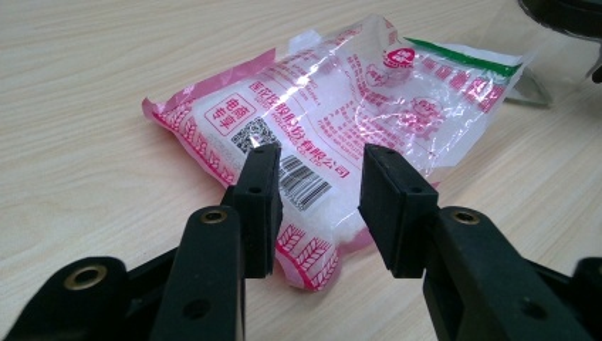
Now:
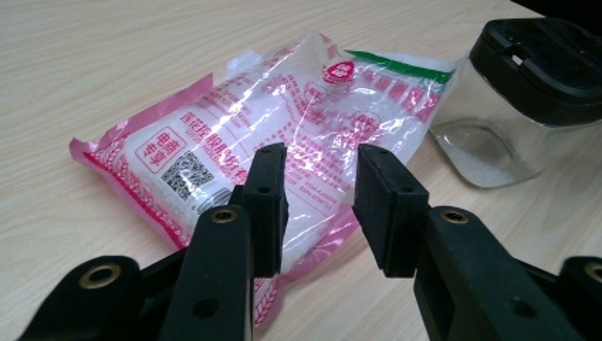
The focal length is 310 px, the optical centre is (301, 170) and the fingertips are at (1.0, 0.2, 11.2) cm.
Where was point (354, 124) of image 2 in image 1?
[415, 108]
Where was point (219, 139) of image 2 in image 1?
[287, 109]
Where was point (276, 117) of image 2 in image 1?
[340, 94]
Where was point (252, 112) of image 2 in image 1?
[318, 87]
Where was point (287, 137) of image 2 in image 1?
[349, 114]
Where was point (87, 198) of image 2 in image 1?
[157, 155]
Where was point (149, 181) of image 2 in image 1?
[218, 142]
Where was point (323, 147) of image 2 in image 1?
[384, 127]
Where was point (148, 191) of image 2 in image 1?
[215, 152]
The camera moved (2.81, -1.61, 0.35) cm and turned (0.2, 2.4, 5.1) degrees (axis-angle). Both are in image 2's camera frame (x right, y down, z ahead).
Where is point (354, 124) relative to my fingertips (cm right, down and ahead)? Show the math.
Same point in image 1: (415, 108)
Lens distortion: small
With the camera's turn undone = (415, 108) rotated by (-0.2, -2.4, -5.1) degrees = (395, 101)
Disparity in x = 395 - 354 = 41 px
Pixels from centre = 395 - 301 = 94 px
Depth = (focal length * move right - pixels from centre * move ahead) / disparity = (310 * 2.81 - 94 * 0.35) / 41 = (871.1 - 32.9) / 41 = 838.2 / 41 = 20.4 cm
Right of the camera = (x - centre x) * depth / focal length = (354 - 301) * 20.4 / 310 = 3.5 cm
Down from the camera = (y - centre y) * depth / focal length = (124 - 170) * 20.4 / 310 = -3.0 cm
From the fingertips = (right, down, depth) - fingertips = (3.5, -3.0, 20.4) - (1.0, 0.2, 11.2) = (2.5, -3.2, 9.2) cm
Between the fingers? no
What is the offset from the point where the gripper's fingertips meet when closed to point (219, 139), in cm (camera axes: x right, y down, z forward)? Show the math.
Same point in image 1: (287, 109)
Lens distortion: small
With the camera's turn undone = (287, 109) rotated by (-0.2, -2.4, -5.1) degrees = (269, 112)
Disparity in x = 269 - 219 = 50 px
Pixels from centre = 269 - 301 = -32 px
Depth = (focal length * move right - pixels from centre * move ahead) / disparity = (310 * 2.81 - (-32) * 0.35) / 50 = (871.1 - (-11.2)) / 50 = 882.3 / 50 = 17.6 cm
Right of the camera = (x - centre x) * depth / focal length = (219 - 301) * 17.6 / 310 = -4.7 cm
Down from the camera = (y - centre y) * depth / focal length = (139 - 170) * 17.6 / 310 = -1.8 cm
From the fingertips = (right, down, depth) - fingertips = (-4.7, -1.8, 17.6) - (1.0, 0.2, 11.2) = (-5.7, -2.0, 6.4) cm
Between the fingers? no
